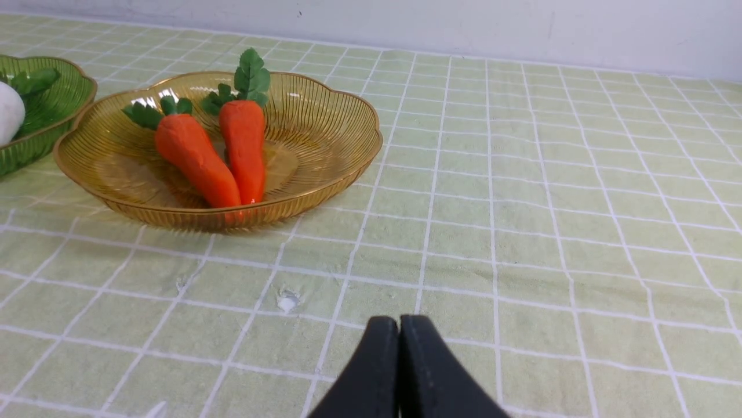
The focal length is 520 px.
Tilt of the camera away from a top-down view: 56 deg
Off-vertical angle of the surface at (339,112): 46 deg
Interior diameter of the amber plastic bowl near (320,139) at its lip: 232 mm
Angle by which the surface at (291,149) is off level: 2 deg
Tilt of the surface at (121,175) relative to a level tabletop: 24 deg
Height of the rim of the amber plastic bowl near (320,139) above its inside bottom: 37 mm
